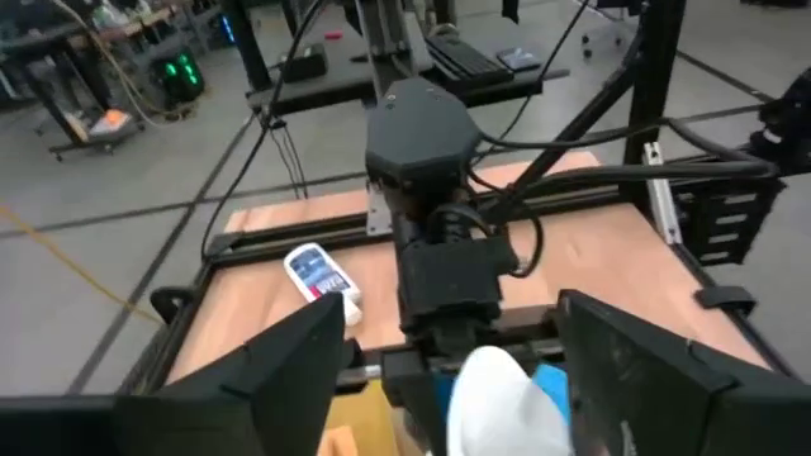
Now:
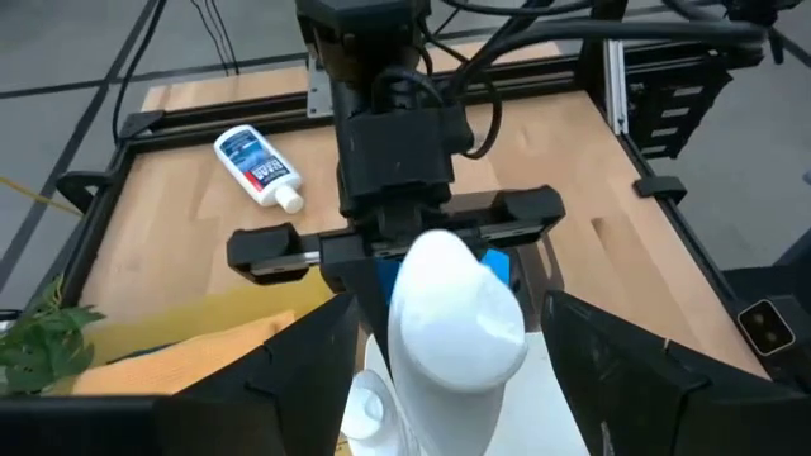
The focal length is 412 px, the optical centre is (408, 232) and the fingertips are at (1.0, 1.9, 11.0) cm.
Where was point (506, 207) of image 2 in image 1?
[554, 323]
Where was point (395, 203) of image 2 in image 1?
[450, 320]
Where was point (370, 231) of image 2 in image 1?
[427, 345]
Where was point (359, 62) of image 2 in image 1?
[415, 200]
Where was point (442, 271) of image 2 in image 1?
[494, 385]
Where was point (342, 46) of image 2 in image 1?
[402, 189]
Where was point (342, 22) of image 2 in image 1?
[403, 173]
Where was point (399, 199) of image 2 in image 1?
[454, 316]
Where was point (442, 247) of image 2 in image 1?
[494, 362]
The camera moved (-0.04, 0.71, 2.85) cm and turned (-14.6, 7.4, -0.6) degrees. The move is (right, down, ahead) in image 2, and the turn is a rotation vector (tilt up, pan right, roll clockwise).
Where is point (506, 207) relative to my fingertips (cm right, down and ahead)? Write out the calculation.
Match in image 1: (554, 323)
Lens distortion: small, but the point shifts too little to triangulate reliably
Depth: about 23.2 cm
Right of the camera = (x - centre x) * depth / focal length = (506 - 408) * 23.2 / 412 = 5.5 cm
Down from the camera = (y - centre y) * depth / focal length = (207 - 232) * 23.2 / 412 = -1.4 cm
Offset = (right, down, depth) - fingertips = (5.5, -1.4, 23.2) - (1.0, 1.9, 11.0) = (4.5, -3.3, 12.2) cm
Between the fingers? no
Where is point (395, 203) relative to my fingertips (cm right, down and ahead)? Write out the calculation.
Match in image 1: (450, 320)
Lens distortion: small, but the point shifts too little to triangulate reliably
Depth: about 21.2 cm
Right of the camera = (x - centre x) * depth / focal length = (395 - 408) * 21.2 / 412 = -0.7 cm
Down from the camera = (y - centre y) * depth / focal length = (203 - 232) * 21.2 / 412 = -1.5 cm
Offset = (right, down, depth) - fingertips = (-0.7, -1.5, 21.2) - (1.0, 1.9, 11.0) = (-1.7, -3.4, 10.2) cm
Between the fingers? no
